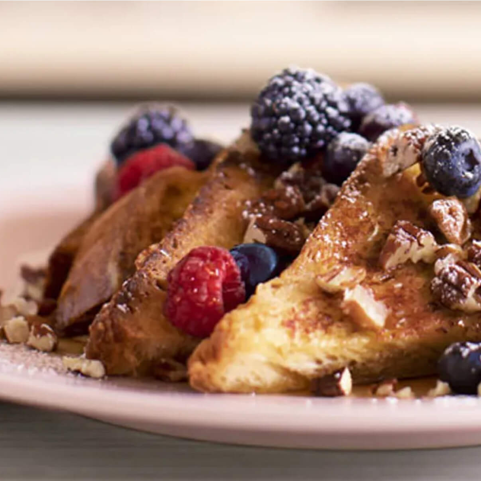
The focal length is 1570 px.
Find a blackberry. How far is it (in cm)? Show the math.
Pixel: (297, 115)
Endpoints: (259, 149), (335, 84)
Span in the image = sqrt((335 - 259)^2 + (149 - 84)^2) = 100 px
True span ≈ 2.4 cm
Distance = focal length * true span / span in the image = 1570 * 2.4 / 100 = 37.7 cm
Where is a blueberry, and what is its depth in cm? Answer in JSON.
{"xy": [470, 364], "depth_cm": 30.9}
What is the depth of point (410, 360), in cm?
32.5
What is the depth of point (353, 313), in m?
0.323
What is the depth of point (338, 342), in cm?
31.9
